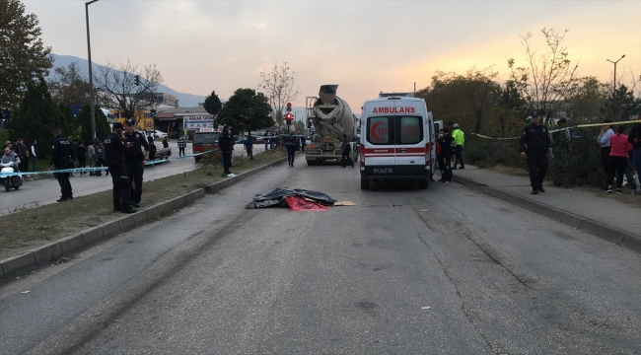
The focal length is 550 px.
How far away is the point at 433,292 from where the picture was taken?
5.83m

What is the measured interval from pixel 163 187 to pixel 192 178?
9.89 ft

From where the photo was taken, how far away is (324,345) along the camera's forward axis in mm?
4414

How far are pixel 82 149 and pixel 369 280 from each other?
24.6m

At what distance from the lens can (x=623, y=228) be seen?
8594 millimetres

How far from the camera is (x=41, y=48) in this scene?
116 feet

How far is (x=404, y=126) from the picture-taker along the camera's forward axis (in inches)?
638

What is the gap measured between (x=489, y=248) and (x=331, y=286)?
3.00 m

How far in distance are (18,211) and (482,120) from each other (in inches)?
1699

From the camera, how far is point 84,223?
32.2 feet

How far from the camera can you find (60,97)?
66188 mm

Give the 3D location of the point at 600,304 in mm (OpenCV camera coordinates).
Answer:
(2723, 1234, 5379)

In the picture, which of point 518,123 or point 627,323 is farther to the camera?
point 518,123

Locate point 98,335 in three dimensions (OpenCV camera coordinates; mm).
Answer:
(-1921, 1367, 4770)

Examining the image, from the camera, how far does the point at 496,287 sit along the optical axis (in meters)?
6.01

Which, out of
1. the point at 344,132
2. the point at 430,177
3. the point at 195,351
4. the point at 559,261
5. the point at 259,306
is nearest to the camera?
the point at 195,351

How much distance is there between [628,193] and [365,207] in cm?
592

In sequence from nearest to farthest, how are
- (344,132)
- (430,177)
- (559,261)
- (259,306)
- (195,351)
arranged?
1. (195,351)
2. (259,306)
3. (559,261)
4. (430,177)
5. (344,132)

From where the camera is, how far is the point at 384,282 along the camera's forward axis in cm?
622

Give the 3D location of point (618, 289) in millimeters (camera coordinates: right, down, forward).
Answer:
(3176, 1191, 5879)

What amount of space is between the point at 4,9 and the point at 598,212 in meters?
34.7

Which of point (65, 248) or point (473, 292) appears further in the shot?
point (65, 248)

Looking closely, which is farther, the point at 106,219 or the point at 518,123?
the point at 518,123
